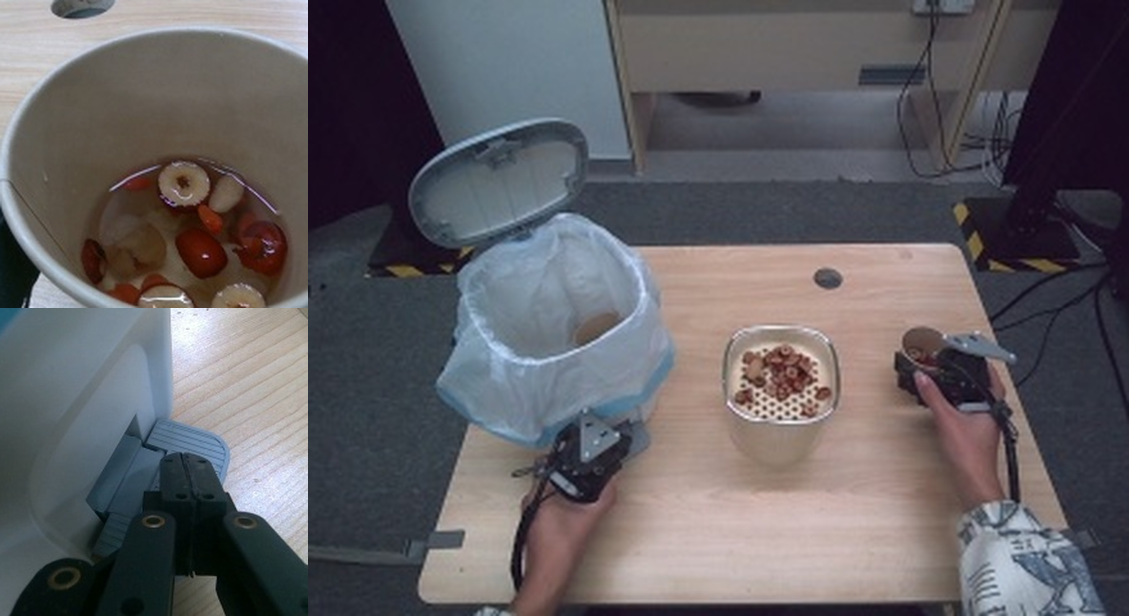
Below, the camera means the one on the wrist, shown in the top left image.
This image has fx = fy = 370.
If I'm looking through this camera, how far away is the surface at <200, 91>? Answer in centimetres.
11 centimetres.
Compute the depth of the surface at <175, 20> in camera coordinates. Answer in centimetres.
The surface at <175, 20> sits about 26 centimetres away.
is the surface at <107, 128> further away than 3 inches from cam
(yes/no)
yes
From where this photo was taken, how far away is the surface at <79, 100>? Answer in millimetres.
Roughly 94 millimetres from the viewpoint.
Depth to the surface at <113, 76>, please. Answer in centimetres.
I'd say 10 centimetres.
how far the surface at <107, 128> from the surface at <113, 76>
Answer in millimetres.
Around 17 millimetres, point to point.
